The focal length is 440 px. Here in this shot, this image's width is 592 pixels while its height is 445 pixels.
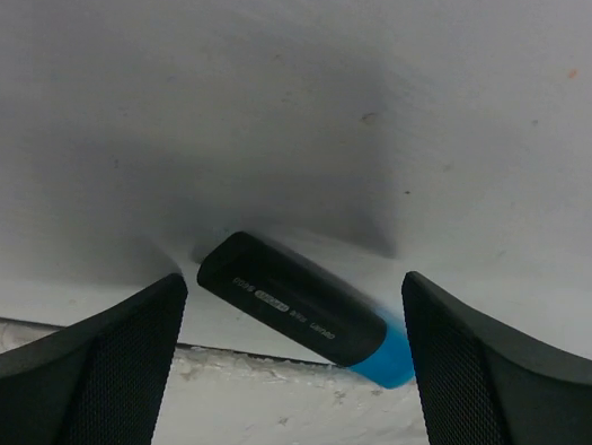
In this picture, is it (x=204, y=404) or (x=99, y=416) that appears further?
(x=204, y=404)

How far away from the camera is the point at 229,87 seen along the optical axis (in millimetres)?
106

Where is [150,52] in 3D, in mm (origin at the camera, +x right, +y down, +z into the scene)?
(-32, -37, 98)

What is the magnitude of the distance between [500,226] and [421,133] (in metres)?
0.054

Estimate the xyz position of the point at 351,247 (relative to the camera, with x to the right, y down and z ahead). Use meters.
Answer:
(0.019, 0.009, 0.148)

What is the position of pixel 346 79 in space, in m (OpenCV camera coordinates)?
(0.012, -0.035, 0.108)

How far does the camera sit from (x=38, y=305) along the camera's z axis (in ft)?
0.484

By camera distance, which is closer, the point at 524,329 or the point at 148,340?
the point at 148,340

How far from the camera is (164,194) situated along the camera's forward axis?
124mm

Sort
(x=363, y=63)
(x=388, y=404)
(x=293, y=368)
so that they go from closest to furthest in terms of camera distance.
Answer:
1. (x=363, y=63)
2. (x=293, y=368)
3. (x=388, y=404)

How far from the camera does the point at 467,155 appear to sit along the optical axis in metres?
0.128

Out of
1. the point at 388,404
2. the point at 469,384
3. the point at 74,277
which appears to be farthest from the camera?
the point at 388,404

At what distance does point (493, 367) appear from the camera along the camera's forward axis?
0.073m

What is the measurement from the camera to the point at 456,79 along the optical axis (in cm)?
11.1

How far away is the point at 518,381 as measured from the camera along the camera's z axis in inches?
2.52

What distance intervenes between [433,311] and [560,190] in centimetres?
7.2

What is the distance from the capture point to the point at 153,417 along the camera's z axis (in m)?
0.123

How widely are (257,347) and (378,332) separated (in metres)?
0.051

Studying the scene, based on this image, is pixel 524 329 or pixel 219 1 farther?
pixel 524 329

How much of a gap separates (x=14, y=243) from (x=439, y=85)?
126 millimetres

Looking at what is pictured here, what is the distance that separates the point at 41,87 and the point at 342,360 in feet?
0.427

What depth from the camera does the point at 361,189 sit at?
132 millimetres

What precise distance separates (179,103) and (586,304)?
0.193 m
